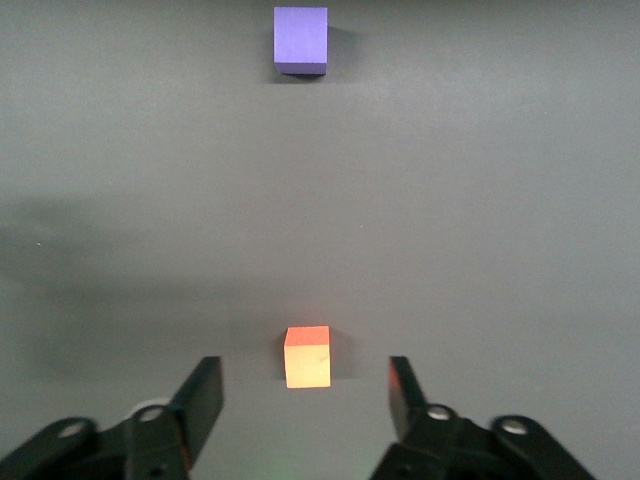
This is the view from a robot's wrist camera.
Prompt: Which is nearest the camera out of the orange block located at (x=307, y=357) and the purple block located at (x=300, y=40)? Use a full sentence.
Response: Measured from the camera, the closer of the orange block located at (x=307, y=357) and the purple block located at (x=300, y=40) is the purple block.

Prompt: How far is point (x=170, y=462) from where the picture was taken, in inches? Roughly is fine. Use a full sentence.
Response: Looking through the camera, point (x=170, y=462) is about 3in away.

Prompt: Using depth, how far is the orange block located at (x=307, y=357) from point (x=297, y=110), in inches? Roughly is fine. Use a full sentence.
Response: The Euclidean distance from the orange block located at (x=307, y=357) to point (x=297, y=110) measures 13in.

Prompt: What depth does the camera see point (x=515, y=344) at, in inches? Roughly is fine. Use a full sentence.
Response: The depth of point (x=515, y=344) is 23in.

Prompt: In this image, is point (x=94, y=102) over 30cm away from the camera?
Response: yes

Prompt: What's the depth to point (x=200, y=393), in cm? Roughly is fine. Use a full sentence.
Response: The distance from the camera to point (x=200, y=393) is 13cm.

